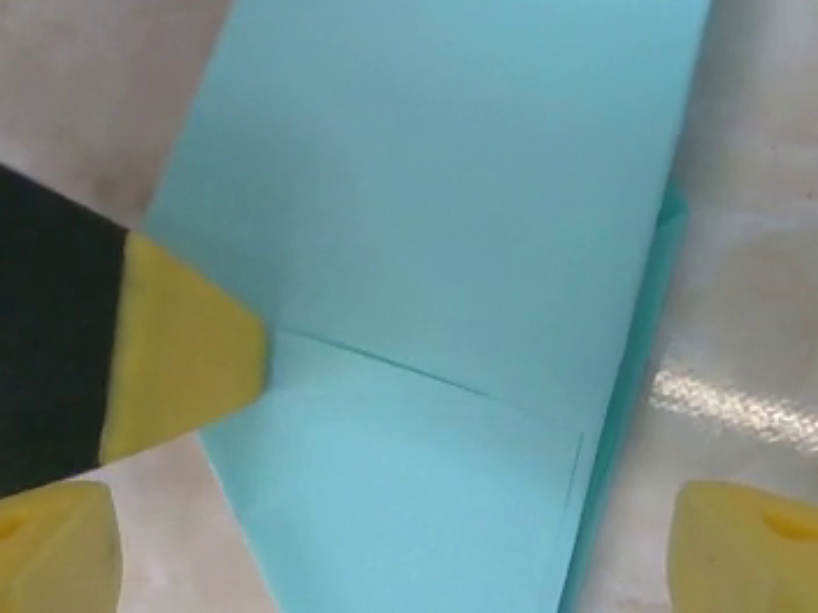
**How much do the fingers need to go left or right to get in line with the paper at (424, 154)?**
right 0.006 metres

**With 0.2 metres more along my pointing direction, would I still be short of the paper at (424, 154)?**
no

